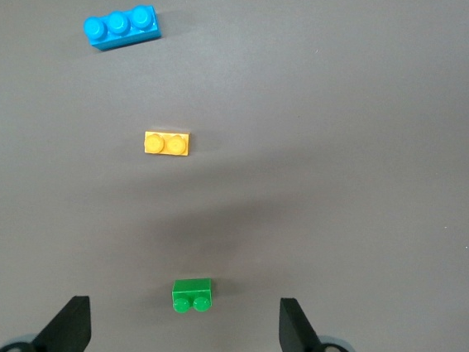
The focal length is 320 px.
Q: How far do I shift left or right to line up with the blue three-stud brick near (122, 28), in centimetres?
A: 9.9 centimetres left
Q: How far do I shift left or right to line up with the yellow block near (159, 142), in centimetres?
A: 5.8 centimetres left
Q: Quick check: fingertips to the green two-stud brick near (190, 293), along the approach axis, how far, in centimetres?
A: Approx. 34.1 centimetres
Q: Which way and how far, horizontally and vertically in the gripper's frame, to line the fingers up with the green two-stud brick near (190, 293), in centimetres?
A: 1.7 centimetres left and 14.6 centimetres down
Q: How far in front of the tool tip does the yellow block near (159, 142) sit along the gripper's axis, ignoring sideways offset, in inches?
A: Approx. 11.8 inches
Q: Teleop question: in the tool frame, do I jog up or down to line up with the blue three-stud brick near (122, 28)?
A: Up
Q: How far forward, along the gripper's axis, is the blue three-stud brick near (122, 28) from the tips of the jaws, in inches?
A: Approx. 10.6 inches
